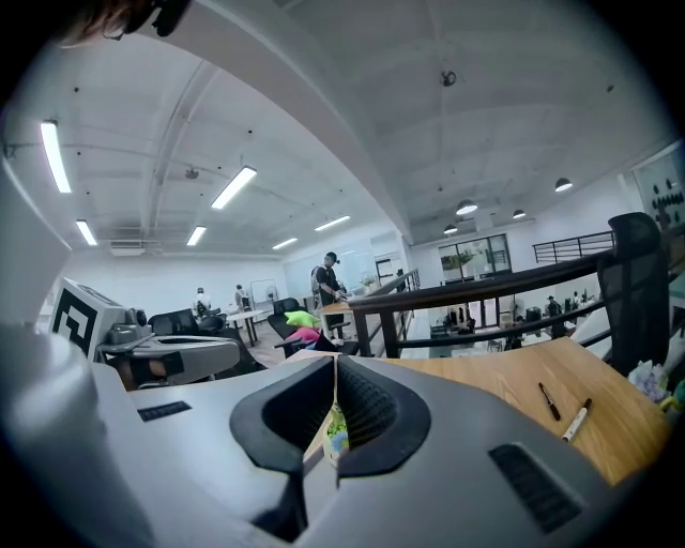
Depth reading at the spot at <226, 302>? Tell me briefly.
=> The depth is 4.96m.
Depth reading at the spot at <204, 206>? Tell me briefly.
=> The depth is 3.30m.
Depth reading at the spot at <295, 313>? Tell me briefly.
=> The depth is 1.68m.
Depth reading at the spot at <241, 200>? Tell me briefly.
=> The depth is 3.69m.
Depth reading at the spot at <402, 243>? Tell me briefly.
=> The depth is 4.97m.
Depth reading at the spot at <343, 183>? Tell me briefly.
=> The depth is 4.01m.
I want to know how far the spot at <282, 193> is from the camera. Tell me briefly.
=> Roughly 3.89m.
